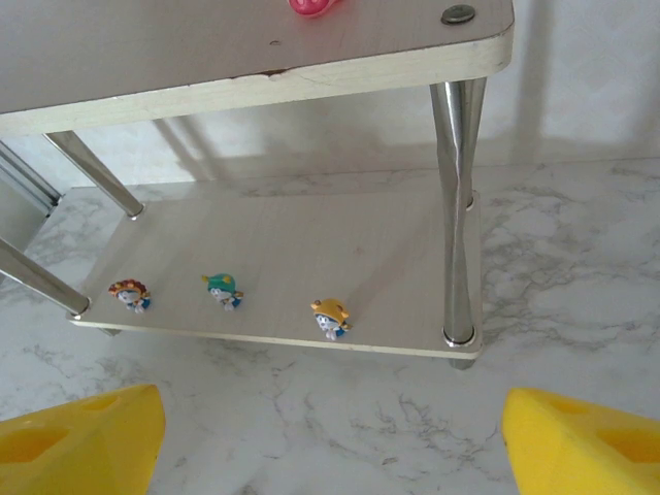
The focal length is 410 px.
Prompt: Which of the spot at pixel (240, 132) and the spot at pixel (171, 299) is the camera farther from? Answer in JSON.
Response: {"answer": "spot at pixel (240, 132)"}

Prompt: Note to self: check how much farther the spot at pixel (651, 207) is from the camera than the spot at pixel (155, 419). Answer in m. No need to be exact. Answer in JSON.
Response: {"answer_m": 0.38}

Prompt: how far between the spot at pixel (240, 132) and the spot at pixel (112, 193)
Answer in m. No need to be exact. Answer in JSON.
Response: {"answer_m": 0.20}

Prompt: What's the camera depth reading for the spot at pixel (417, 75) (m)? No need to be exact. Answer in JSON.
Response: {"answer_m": 0.16}

